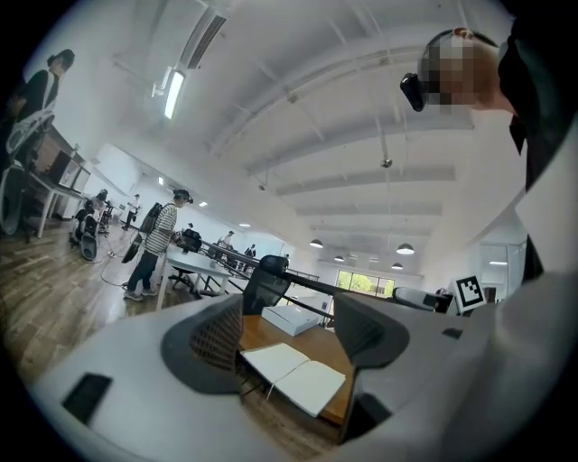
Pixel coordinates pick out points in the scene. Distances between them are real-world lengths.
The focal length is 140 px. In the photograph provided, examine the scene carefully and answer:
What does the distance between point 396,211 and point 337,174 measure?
2.339m

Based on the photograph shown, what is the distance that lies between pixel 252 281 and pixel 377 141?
317.7cm

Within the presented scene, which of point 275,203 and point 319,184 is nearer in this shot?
point 319,184

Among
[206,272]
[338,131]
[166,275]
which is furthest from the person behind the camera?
[338,131]

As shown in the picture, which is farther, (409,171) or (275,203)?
(275,203)

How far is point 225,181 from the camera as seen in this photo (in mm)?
3802

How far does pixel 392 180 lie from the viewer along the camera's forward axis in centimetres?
274.9

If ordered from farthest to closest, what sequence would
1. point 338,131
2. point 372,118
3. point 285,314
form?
1. point 338,131
2. point 372,118
3. point 285,314

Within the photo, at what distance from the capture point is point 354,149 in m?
2.515

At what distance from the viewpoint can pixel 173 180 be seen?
2756 mm

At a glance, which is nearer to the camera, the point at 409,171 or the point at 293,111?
the point at 293,111

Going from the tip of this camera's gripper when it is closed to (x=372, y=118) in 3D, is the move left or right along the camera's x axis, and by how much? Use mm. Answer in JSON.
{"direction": "right", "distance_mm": 1450}

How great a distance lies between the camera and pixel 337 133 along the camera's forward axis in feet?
7.561

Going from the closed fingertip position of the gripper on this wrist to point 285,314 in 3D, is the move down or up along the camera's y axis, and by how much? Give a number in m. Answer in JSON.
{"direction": "down", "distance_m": 0.452}

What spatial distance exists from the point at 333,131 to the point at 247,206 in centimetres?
337.0

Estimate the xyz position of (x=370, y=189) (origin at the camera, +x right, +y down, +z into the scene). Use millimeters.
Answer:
(2323, -1110, 3446)

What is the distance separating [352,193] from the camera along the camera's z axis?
12.752 ft

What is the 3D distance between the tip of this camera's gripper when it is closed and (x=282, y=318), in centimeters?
69.5

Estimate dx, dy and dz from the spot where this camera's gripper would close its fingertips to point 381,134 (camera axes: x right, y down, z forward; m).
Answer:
(1.292, -1.376, 1.352)

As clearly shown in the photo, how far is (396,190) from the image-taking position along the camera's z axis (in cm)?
307.2

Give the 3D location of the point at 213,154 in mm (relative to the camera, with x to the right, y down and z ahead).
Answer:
(-2145, -2126, 3322)

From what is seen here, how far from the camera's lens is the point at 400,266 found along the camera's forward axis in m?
4.780

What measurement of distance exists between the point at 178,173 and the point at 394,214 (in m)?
6.375

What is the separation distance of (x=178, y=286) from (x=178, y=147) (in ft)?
11.091

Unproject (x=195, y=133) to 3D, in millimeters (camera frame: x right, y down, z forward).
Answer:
(-2418, -2472, 2694)

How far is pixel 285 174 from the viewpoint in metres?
4.024

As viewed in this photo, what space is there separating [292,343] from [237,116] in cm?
337.1
